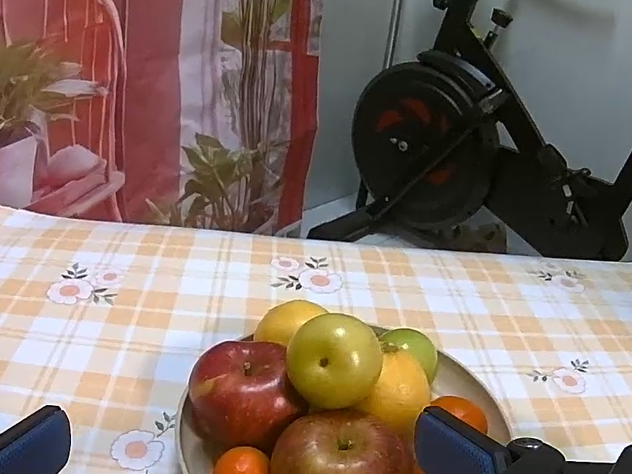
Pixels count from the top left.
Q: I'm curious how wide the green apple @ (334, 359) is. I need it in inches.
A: Around 1.9 inches.
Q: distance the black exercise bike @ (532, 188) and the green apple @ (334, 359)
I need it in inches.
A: Around 46.6 inches.
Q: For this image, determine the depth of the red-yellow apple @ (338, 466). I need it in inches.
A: Around 8.8 inches.
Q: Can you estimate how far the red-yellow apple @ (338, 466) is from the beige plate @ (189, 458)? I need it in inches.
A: Around 3.3 inches.
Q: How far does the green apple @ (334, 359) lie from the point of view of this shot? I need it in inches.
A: Around 9.7 inches.
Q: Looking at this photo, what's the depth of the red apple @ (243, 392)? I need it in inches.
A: Around 10.4 inches.
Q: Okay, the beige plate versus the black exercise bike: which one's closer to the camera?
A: The beige plate.
